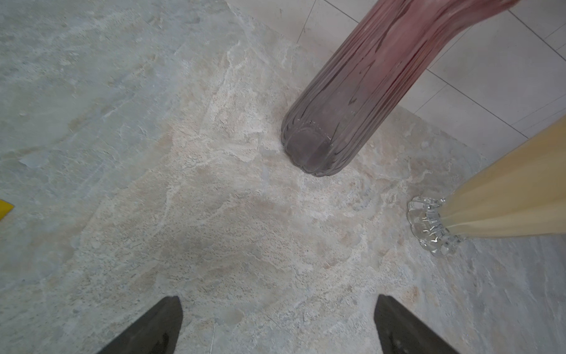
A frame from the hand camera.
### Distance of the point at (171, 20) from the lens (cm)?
Roughly 30.3cm.

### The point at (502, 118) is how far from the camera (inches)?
About 19.5in from the camera.

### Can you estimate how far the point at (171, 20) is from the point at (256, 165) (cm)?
24.0cm

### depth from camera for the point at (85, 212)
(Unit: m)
Somewhere near 0.163m.

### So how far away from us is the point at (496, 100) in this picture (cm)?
I'd estimate 46.6cm.

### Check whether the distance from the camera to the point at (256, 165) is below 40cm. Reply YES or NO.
YES

